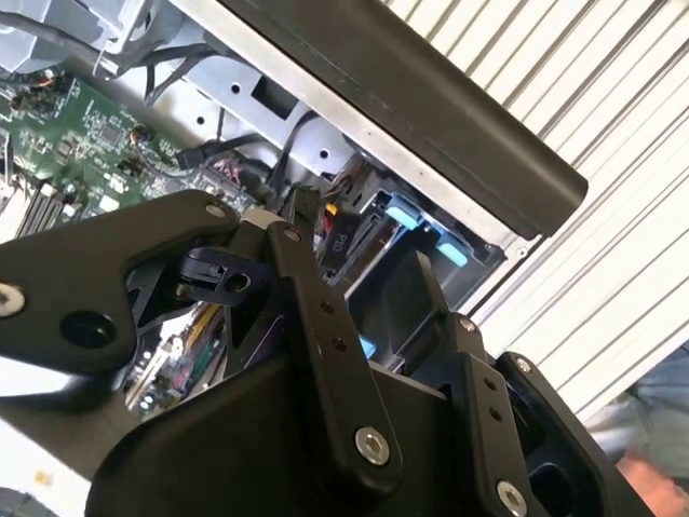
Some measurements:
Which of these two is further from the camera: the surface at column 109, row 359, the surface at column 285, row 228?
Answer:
surface at column 285, row 228
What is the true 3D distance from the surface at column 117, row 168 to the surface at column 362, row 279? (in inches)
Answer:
9.1
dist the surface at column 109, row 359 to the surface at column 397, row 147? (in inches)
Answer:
5.8
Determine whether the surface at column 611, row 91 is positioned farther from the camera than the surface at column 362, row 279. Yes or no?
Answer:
yes
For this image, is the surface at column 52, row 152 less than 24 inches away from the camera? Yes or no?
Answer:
yes
